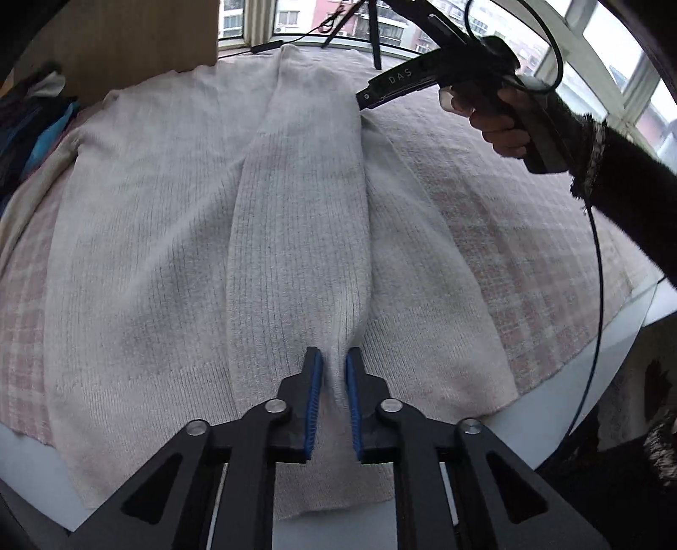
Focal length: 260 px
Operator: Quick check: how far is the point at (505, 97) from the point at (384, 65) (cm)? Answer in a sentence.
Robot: I'd say 38.9 centimetres.
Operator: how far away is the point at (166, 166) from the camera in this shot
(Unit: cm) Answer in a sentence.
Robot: Its depth is about 17.9 centimetres.
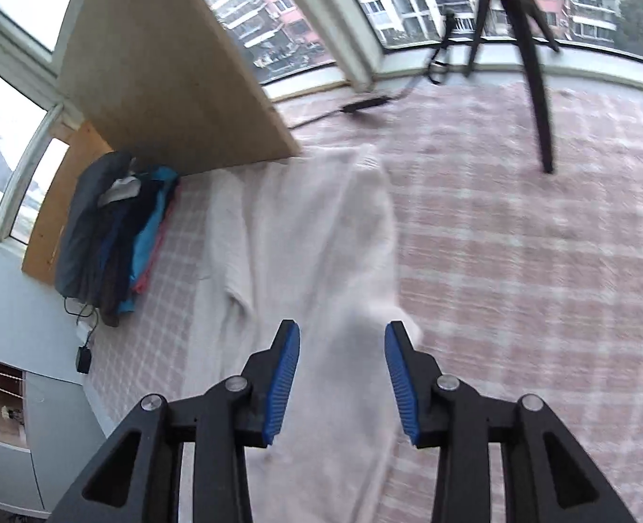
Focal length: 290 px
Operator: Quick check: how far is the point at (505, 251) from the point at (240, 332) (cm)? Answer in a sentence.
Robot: I'd say 27.8 centimetres.
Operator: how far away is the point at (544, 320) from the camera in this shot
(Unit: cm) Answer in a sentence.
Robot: Its depth is about 16.7 centimetres.
